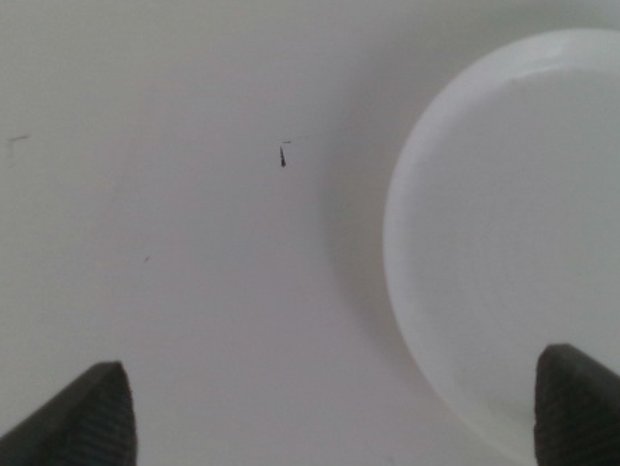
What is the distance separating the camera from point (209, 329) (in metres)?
0.28

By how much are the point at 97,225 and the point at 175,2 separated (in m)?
0.11

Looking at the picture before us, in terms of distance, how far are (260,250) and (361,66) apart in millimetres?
97

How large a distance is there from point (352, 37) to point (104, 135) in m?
0.12

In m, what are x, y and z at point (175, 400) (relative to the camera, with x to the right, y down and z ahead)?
(-0.055, 0.069, 0.273)

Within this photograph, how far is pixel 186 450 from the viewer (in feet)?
0.89

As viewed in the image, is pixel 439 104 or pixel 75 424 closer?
pixel 75 424

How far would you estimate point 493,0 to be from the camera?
0.32 m

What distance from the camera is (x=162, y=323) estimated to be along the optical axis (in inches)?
10.90

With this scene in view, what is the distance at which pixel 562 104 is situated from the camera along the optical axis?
1.010 ft

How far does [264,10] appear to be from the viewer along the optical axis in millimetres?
304

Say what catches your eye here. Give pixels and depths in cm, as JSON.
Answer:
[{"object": "white bowl", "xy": [582, 247], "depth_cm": 29.8}]

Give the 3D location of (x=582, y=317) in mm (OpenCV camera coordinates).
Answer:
(121, 38, 293)

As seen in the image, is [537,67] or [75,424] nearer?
[75,424]

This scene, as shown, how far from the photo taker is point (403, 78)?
0.30 m

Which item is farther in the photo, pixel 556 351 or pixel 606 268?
pixel 606 268

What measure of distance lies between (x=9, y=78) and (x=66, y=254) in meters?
0.08

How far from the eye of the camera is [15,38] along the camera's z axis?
0.29m
